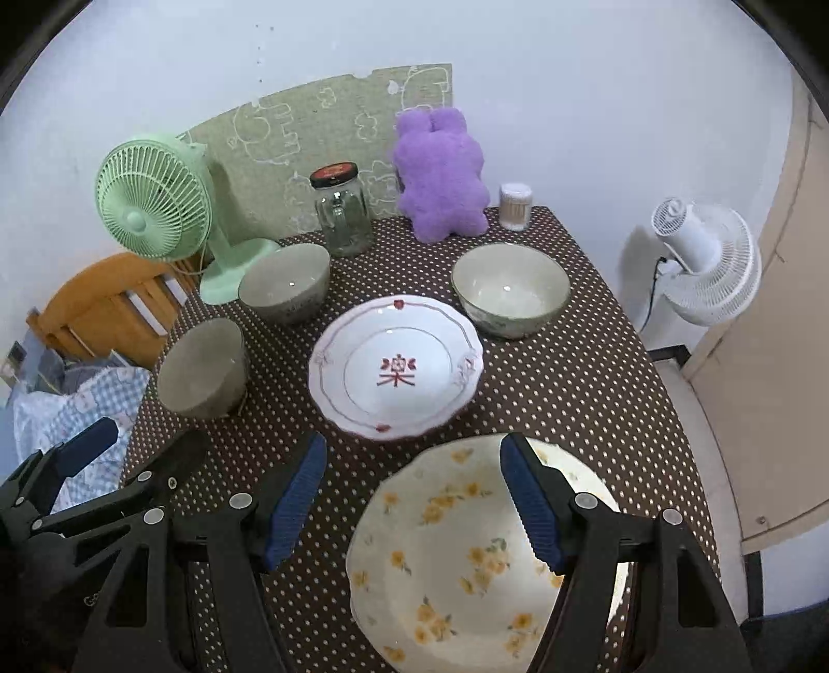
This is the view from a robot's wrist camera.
- distance between the bowl @ (x=286, y=286) and the white plate @ (x=395, y=365) (centimetres): 20.0
- the white plate @ (x=395, y=365) physical width (centimetres): 17.5
- farther from camera (the white plate @ (x=395, y=365) vs the bowl @ (x=286, y=286)): bowl
